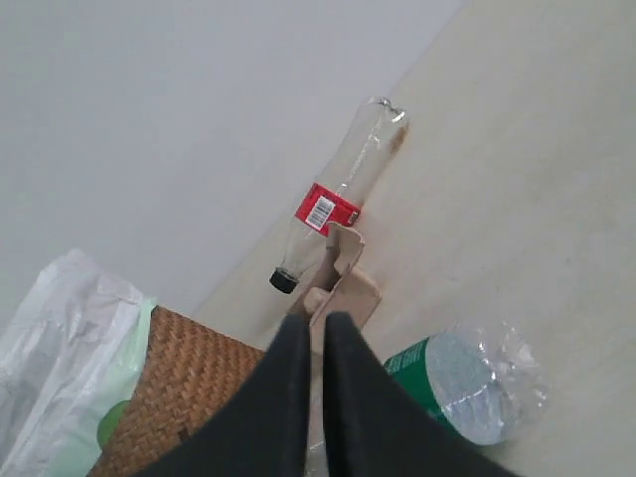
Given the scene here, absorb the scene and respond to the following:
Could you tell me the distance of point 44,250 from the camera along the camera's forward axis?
32.26 inches

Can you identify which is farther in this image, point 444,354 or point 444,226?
point 444,226

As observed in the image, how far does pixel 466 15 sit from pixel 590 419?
48.9 cm

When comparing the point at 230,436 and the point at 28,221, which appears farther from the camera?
the point at 28,221

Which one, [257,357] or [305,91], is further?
[305,91]

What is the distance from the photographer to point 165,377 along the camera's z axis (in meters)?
0.402

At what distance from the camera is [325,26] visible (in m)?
0.611

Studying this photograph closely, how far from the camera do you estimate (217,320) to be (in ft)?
2.586

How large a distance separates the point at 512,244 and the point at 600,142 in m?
0.089

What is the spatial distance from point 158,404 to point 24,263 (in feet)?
1.916

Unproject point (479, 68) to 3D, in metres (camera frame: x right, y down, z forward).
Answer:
(0.168, -0.154, 0.509)

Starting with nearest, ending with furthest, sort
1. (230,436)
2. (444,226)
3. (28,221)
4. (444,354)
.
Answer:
(230,436) < (444,354) < (444,226) < (28,221)

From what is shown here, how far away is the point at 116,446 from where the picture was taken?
14.29 inches

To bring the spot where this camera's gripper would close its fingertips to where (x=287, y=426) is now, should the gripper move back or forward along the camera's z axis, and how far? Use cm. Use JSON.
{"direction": "back", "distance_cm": 4.9}

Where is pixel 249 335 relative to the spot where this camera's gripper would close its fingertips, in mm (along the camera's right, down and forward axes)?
(-88, 124, 530)

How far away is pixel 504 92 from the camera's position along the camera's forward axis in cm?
45.2

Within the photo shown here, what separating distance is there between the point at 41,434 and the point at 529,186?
38.8 centimetres

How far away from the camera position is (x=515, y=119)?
420mm

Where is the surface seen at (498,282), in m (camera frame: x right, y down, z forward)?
(0.128, 0.046, 0.347)

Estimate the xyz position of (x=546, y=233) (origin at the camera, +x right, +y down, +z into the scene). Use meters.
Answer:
(0.156, 0.010, 0.335)

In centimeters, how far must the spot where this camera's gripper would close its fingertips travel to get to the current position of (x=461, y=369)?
19.7

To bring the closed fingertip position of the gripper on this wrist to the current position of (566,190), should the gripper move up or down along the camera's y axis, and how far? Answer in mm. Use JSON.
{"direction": "up", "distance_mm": 51}

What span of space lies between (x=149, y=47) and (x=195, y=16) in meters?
0.072

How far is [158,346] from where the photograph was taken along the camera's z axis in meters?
0.414

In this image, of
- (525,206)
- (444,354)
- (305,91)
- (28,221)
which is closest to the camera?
(444,354)

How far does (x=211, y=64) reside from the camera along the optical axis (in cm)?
63.4

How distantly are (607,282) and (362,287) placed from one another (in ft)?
0.668
